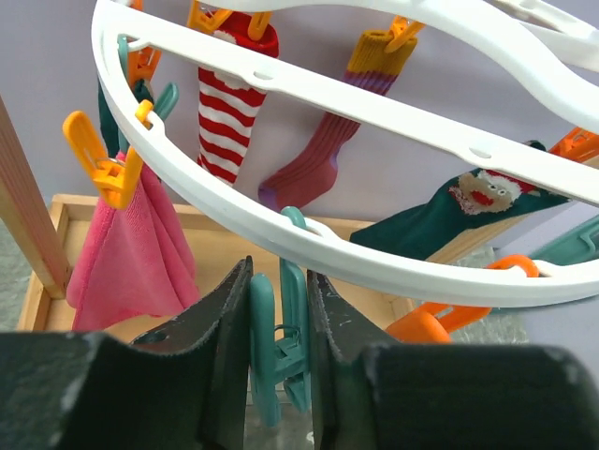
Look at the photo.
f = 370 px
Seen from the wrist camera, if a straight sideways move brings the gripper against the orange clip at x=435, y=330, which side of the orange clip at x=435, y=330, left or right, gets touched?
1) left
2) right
1)
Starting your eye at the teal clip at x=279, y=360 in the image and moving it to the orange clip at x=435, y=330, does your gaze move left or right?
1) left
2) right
2)
